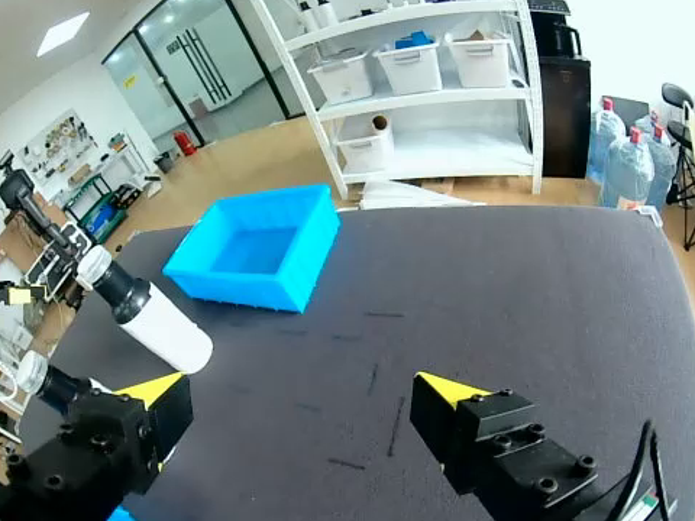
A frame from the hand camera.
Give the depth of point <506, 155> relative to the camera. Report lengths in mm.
Roughly 1381 mm from the viewpoint.
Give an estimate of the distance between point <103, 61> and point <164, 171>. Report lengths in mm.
Looks like 2361 mm.
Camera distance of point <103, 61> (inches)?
Looks like 113.6 in.
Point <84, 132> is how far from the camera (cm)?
Estimated at 296.2 cm.
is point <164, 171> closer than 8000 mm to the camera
yes
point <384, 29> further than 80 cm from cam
yes
